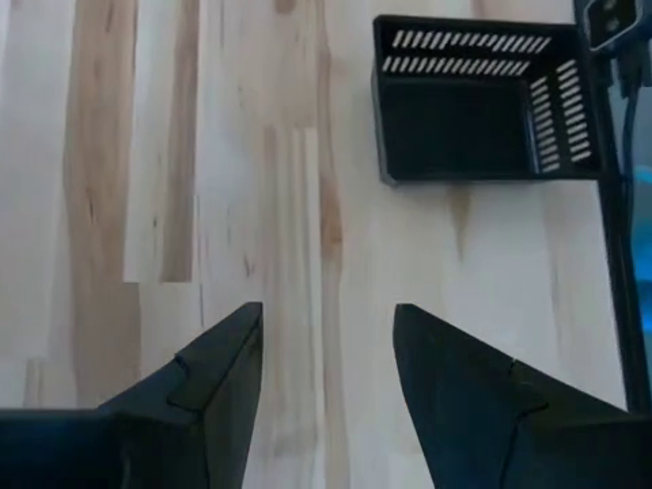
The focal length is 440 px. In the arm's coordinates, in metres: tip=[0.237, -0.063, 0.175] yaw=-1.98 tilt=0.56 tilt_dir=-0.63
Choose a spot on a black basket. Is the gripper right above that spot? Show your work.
Black basket: at (485, 107)
Where the gripper would land: (274, 331)
Gap right in the image ≈ 0.166 m
Gap up in the image ≈ 0.175 m
Image right, in the arm's axes = (cos(yaw), sin(yaw)) = (cos(-1.98), sin(-1.98)) = (-0.398, -0.917)
Image up, in the arm's axes = (-sin(yaw), cos(yaw)) = (0.917, -0.398)
Move = gap right × image right + gap up × image up = 0.166 × (-0.398, -0.917) + 0.175 × (0.917, -0.398) = (0.094, -0.222) m
Goal = tip + move = (0.237, -0.063) + (0.094, -0.222) = (0.331, -0.285) m
Length of the move = √(0.094² + (-0.222)²) = 0.241 m
Lined up (within 0.02 m)? 0.241 ≥ 0.02, so no
